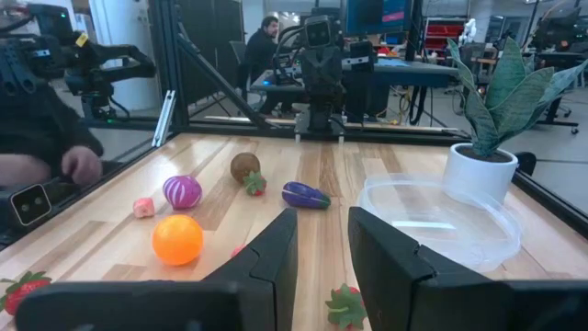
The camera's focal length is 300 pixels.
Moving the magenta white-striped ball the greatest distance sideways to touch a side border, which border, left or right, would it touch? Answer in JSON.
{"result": "right"}
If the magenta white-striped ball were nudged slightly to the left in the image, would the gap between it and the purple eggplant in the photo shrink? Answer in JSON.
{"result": "no"}
